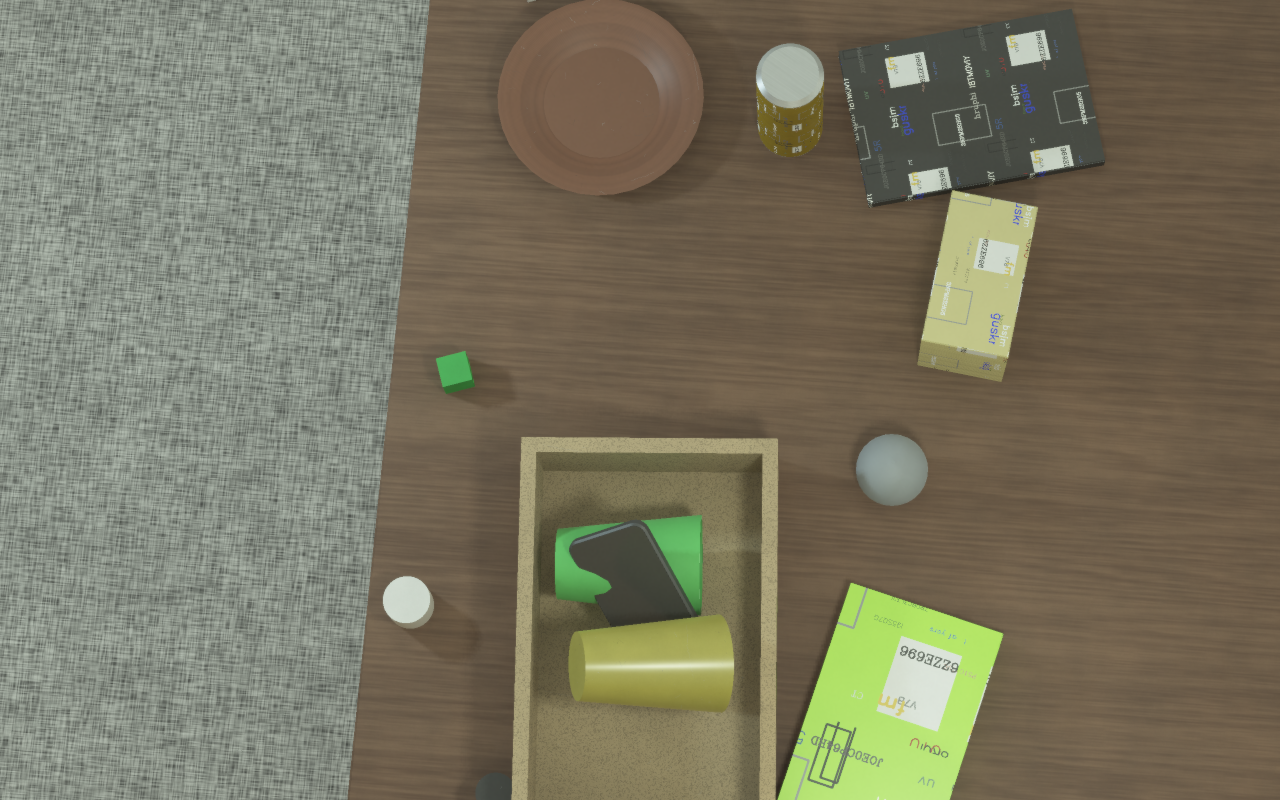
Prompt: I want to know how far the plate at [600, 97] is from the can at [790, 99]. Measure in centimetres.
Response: roughly 21 centimeters

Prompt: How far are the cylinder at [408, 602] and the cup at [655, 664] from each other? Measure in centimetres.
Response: roughly 23 centimeters

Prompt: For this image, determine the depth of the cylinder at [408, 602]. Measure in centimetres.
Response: roughly 243 centimeters

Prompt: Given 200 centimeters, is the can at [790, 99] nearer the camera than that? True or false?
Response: false

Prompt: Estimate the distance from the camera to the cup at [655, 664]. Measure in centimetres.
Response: roughly 231 centimeters

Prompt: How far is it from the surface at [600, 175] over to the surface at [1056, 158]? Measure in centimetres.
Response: roughly 37 centimeters

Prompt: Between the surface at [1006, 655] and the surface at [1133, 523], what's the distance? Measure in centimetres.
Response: roughly 15 centimeters

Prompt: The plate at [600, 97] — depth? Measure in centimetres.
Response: roughly 254 centimeters

